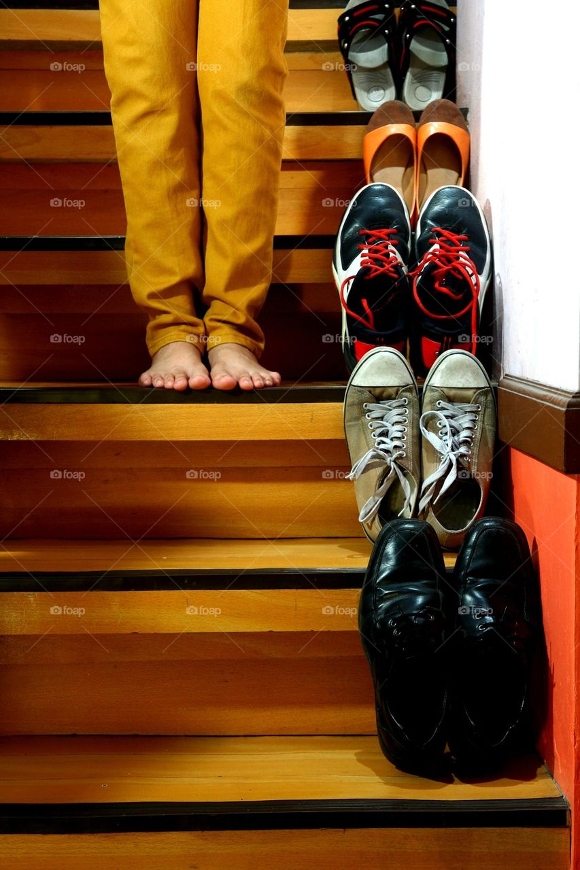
The distance from the beige canvas sneaker @ <455, 444> to pixel <198, 684> is 0.43 m.
As the crow flies, the black sneaker @ <372, 272> to the black leather loafer @ <408, 643> is 0.51 m.
Between the black sneaker @ <372, 272> and the black leather loafer @ <408, 643>, the nearer to the camera turns out to be the black leather loafer.
